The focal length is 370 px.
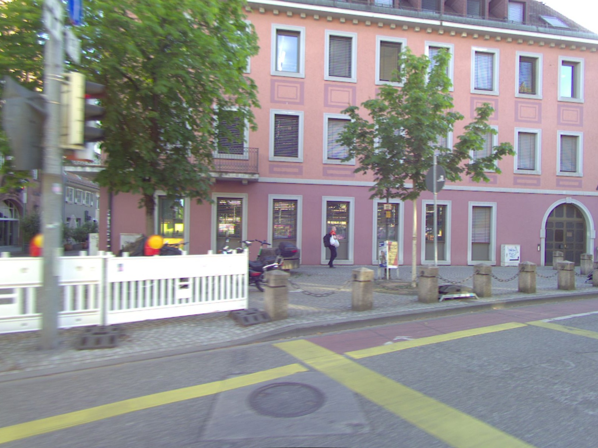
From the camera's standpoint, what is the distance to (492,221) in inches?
698

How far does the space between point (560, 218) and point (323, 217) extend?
1249cm

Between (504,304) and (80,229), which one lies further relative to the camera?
(80,229)

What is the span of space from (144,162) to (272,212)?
8118 mm

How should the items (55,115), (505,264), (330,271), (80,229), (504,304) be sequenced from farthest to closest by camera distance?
(80,229) > (505,264) > (330,271) > (504,304) > (55,115)

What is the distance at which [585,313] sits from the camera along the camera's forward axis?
6940 mm

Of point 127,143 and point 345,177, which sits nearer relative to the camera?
point 127,143

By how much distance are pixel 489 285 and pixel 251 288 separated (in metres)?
6.37

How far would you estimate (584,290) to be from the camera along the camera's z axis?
942 centimetres

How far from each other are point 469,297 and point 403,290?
152cm

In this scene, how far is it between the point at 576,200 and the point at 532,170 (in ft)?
9.32

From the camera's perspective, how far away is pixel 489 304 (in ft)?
25.2

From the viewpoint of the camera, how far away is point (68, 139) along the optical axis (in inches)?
179

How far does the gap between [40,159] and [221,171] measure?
1058 cm

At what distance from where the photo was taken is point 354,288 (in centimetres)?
677

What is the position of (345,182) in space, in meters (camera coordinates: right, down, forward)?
(2.11, -1.79, 16.66)

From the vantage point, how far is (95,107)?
15.1ft

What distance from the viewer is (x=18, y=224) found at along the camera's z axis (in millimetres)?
29923

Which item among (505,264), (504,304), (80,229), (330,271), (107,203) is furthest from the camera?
(80,229)

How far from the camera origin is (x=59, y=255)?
16.2 feet

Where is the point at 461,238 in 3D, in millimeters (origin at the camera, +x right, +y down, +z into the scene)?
(7831, 664, 17493)

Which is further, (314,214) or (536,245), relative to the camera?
(536,245)

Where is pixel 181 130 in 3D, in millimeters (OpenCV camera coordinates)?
(-2796, -2134, 8845)
